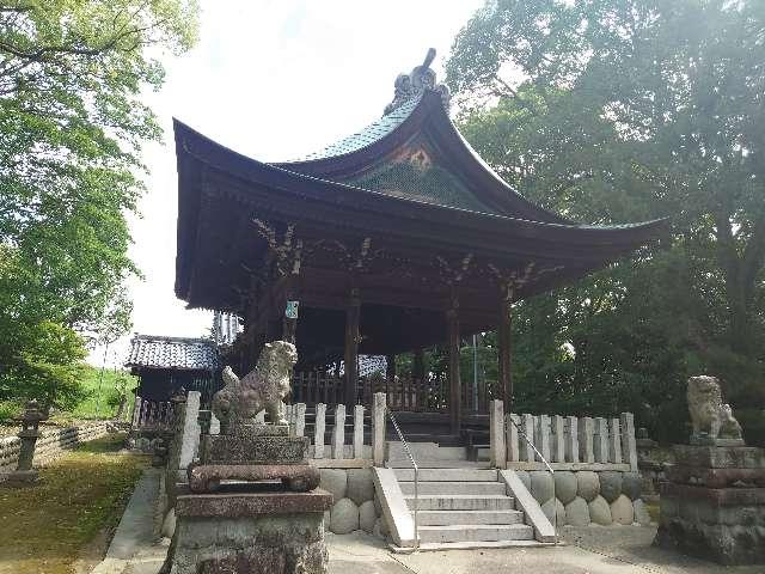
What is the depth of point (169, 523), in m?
6.438
